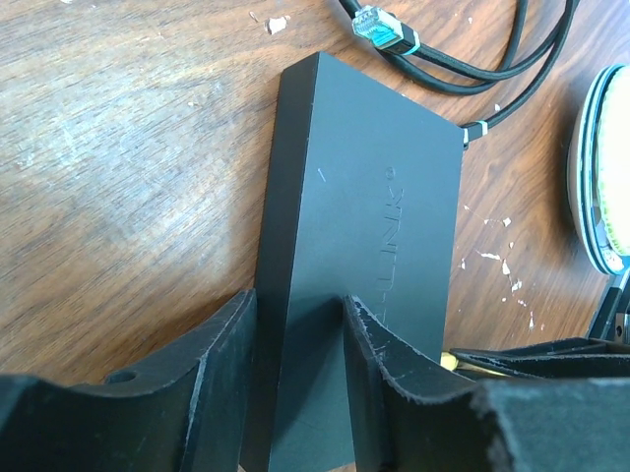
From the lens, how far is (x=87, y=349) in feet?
0.39

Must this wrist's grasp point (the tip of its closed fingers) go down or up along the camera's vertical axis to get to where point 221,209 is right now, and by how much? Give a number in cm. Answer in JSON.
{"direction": "up", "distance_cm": 3.5}

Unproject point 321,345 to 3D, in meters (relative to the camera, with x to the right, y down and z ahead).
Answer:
(0.000, 0.040, 0.143)

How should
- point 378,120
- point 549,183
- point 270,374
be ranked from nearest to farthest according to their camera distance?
point 270,374, point 378,120, point 549,183

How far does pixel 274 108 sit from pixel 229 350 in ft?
0.33

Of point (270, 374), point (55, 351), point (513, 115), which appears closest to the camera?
point (55, 351)

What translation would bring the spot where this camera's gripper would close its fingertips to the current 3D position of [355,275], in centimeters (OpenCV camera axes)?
(2.2, -1.0, 0.4)

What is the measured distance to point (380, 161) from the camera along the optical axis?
0.16 meters

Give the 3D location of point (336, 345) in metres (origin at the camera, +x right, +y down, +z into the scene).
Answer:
(0.006, 0.041, 0.148)

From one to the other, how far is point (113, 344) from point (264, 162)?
0.09 metres

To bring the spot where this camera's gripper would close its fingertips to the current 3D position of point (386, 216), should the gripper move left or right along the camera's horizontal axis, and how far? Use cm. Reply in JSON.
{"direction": "right", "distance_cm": 3.5}

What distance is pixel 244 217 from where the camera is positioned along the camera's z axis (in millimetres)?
151

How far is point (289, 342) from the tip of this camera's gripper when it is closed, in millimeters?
18

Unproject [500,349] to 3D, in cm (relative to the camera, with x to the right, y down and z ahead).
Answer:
(13.6, 8.4, 29.0)

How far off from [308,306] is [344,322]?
0.047 ft

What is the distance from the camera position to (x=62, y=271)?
0.11 metres

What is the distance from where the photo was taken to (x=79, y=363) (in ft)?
0.39

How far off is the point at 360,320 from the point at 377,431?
0.155 ft

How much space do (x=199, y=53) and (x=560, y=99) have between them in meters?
0.34

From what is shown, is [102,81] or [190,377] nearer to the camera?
[190,377]

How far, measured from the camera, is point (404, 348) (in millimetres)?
92

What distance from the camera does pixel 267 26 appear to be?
153 mm

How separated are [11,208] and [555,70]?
39.5 centimetres

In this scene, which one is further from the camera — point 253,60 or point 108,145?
point 253,60

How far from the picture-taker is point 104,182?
0.392 ft

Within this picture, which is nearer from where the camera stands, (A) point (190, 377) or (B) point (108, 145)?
(A) point (190, 377)

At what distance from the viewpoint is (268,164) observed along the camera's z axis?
0.512ft
